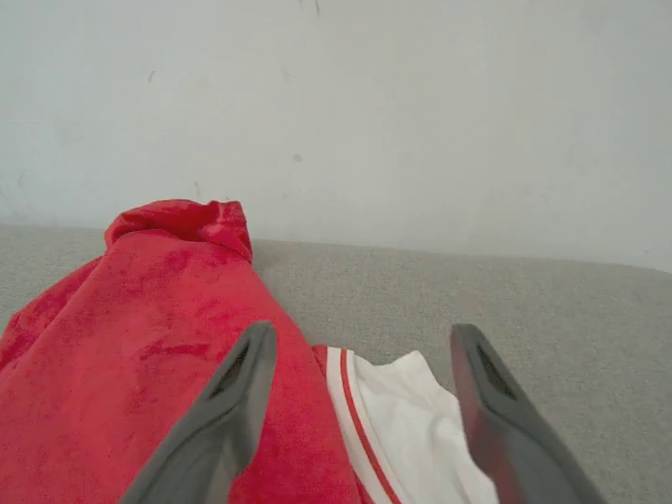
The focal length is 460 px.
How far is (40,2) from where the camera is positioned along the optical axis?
20.03 inches

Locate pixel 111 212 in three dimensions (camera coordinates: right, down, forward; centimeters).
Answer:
(-28.9, -4.9, 62.1)

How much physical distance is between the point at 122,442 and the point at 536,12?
0.48 metres

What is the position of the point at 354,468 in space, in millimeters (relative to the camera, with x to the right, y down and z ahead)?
(9, 107, 216)

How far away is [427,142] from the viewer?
515 mm

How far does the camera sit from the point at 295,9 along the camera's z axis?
47.6 cm

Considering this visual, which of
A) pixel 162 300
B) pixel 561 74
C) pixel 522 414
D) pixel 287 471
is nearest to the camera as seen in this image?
pixel 522 414

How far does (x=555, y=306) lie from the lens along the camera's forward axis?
0.38 m

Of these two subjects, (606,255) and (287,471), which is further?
(606,255)

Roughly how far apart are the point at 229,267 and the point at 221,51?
0.857 ft

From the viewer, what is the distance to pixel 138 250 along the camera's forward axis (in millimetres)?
362

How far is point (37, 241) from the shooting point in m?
0.42

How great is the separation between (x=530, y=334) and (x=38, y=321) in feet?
1.14

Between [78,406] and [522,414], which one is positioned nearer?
[522,414]

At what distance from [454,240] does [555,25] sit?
0.24m

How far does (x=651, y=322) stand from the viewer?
14.26 inches

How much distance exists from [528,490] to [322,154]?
19.70 inches

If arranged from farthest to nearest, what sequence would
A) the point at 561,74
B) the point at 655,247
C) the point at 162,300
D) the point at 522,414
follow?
the point at 655,247 > the point at 561,74 > the point at 162,300 > the point at 522,414

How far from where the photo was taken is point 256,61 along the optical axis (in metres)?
0.50

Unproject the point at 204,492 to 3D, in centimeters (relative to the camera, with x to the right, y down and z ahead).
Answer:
(-2.1, 3.8, 6.9)

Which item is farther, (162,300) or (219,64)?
(219,64)

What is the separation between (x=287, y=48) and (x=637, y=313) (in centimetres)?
41.8

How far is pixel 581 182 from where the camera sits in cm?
50.8
